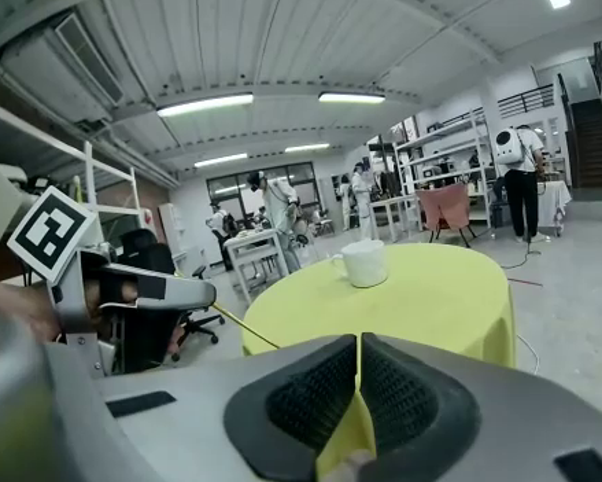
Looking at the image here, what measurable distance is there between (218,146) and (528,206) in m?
5.93

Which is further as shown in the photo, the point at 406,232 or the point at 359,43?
the point at 406,232

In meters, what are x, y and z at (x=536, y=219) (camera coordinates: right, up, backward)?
(2.674, 0.235, -1.412)

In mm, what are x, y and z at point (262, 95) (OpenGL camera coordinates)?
(-701, 2213, -2897)

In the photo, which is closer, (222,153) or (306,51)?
(306,51)

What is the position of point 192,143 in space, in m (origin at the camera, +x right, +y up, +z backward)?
(-2.612, 2.185, -4.567)

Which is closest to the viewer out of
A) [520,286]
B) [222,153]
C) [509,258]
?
[520,286]

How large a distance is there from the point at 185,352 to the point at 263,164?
4970 millimetres

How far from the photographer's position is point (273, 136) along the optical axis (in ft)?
16.08

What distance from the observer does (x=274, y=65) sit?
247.1 centimetres

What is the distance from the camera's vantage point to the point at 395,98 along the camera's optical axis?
3.59m

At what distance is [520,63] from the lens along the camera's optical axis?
1543mm

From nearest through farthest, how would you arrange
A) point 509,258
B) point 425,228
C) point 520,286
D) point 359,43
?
point 520,286 → point 509,258 → point 359,43 → point 425,228

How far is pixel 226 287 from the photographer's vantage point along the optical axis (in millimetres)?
3881

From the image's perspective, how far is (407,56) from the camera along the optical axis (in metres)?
2.17

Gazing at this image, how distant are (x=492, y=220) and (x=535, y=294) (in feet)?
7.67

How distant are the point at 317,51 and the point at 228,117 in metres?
2.19

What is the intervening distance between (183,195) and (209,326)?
4647 millimetres

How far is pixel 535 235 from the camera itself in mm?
1479

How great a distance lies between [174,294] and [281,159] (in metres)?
6.03

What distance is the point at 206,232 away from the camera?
5966 mm

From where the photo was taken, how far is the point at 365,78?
3006 millimetres

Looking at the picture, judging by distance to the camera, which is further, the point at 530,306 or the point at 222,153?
the point at 222,153
